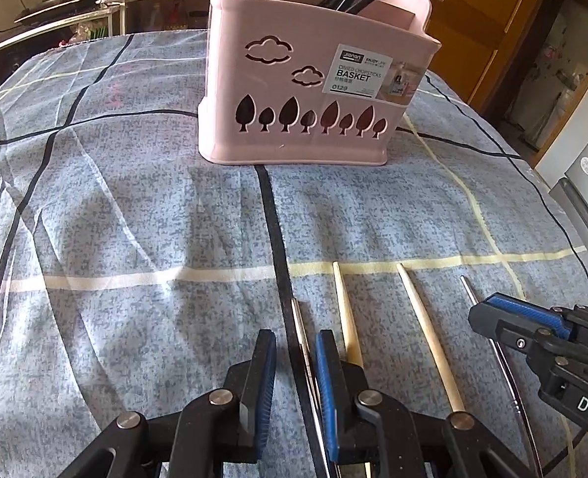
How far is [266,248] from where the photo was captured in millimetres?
153

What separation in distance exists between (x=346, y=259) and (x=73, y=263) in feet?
0.471

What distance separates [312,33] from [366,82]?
0.165 ft

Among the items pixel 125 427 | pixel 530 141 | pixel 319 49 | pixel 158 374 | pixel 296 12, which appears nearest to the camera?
pixel 125 427

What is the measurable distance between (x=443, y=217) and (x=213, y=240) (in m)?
0.159

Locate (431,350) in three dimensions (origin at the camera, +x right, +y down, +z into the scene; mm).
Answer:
(70, 55, 135)

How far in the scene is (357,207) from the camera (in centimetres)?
18.8

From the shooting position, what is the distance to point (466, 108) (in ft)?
1.355

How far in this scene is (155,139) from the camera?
192 millimetres

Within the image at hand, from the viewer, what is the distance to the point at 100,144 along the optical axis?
0.179 m

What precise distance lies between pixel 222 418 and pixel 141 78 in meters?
0.310

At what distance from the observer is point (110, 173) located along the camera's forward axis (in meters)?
0.163

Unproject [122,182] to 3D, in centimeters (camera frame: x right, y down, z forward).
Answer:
(-10.3, -3.6, 16.0)

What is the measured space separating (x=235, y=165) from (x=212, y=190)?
28 millimetres

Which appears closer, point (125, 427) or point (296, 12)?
point (125, 427)

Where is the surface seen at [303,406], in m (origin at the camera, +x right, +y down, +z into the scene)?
(0.004, 0.067, 0.109)

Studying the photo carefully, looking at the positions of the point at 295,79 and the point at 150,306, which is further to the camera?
the point at 295,79

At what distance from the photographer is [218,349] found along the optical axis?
11.6 cm

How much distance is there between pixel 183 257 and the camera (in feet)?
0.455

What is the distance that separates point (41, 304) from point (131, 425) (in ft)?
0.299

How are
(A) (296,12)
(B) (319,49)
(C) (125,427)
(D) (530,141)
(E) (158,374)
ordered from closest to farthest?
(C) (125,427) < (E) (158,374) < (A) (296,12) < (B) (319,49) < (D) (530,141)

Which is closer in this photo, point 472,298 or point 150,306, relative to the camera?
point 150,306

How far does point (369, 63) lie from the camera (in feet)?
0.522
